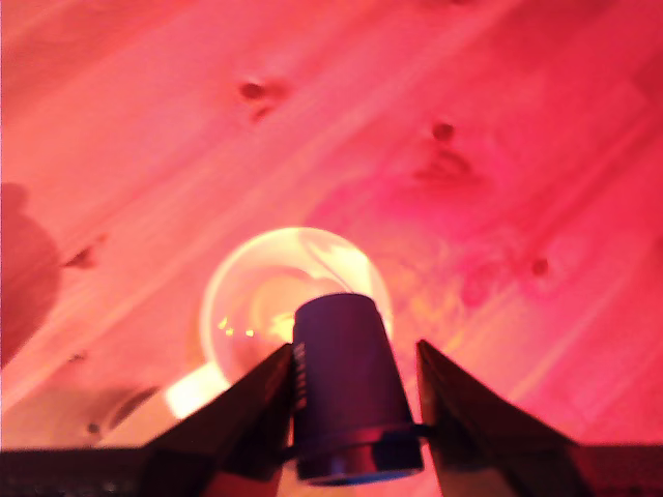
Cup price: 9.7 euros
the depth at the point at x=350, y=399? 4.0 in.
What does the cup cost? The cup costs 9.7 euros.
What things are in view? A dark cylindrical object between gripper fingers, a pale round cup and a wooden surface with knots are in view.
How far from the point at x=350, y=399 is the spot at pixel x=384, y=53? 11.2 in.
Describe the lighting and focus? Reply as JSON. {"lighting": "strong red-pink tint", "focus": "soft"}
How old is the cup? Can't tell from the photo.
